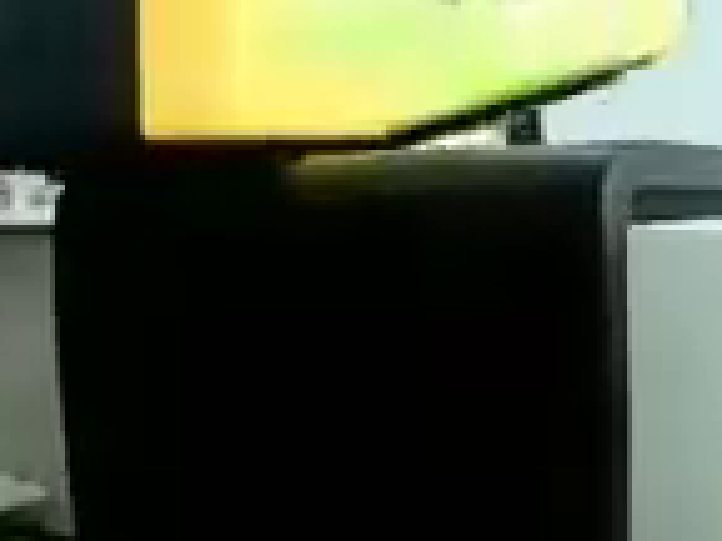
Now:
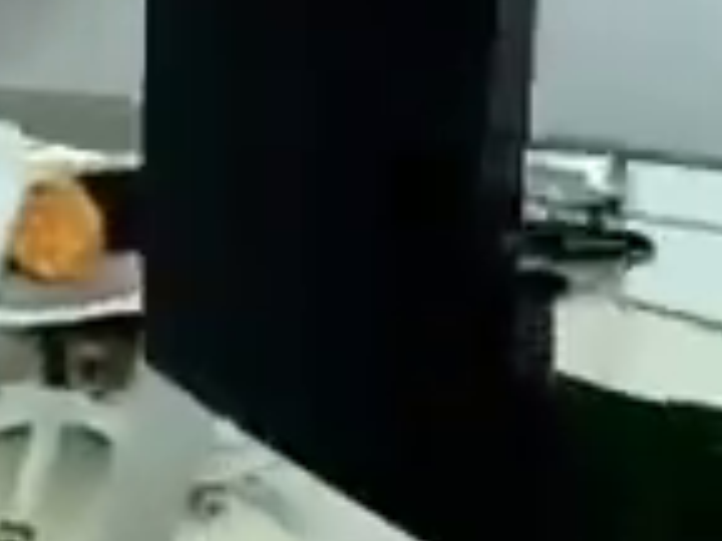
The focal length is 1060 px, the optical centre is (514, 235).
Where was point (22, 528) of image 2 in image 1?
out of view
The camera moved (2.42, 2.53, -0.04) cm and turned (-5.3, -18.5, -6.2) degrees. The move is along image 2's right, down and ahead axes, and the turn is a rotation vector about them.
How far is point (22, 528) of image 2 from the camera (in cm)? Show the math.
In image 1: out of view, so can't triangulate
Estimated depth ≈ 150.6 cm
